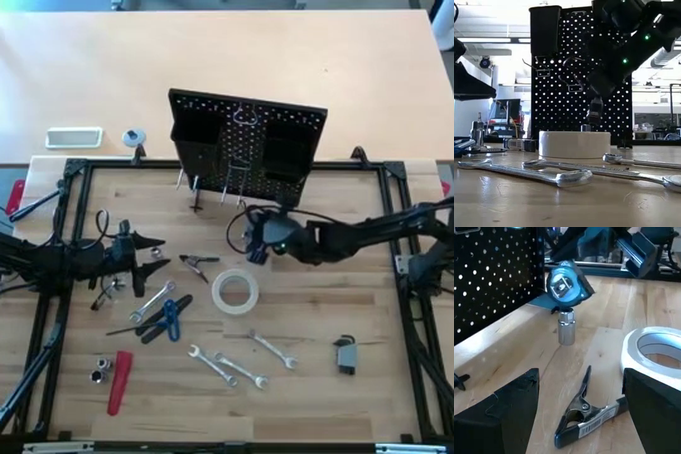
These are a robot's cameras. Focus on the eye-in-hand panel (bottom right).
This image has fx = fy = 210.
> Find the gripper-frame vertical offset from the pointing axis to the spring clamp @ (586,411).
a. 75 mm down
b. 75 mm up
a
> What lateral correction lines the TCP up with the spring clamp @ (586,411) in mm?
10 mm right
> Where along the depth axis is the spring clamp @ (586,411), counting from the camera?
a. 198 mm
b. 387 mm
a
